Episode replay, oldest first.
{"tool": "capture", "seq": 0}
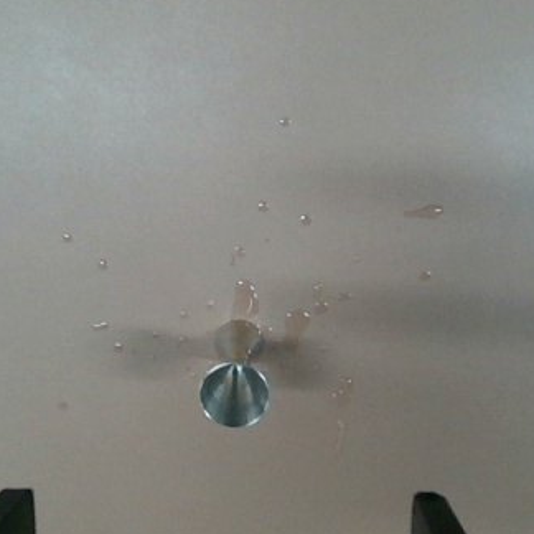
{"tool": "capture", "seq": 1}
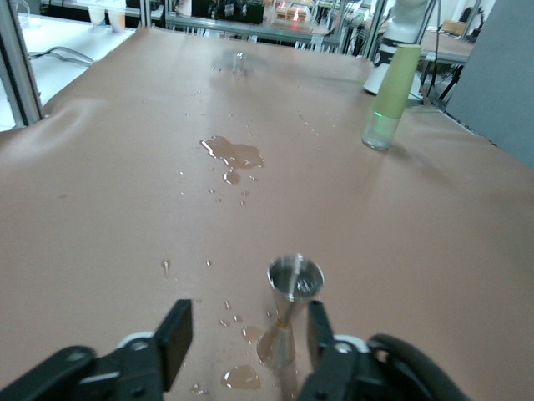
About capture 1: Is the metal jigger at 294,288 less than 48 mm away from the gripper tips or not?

no

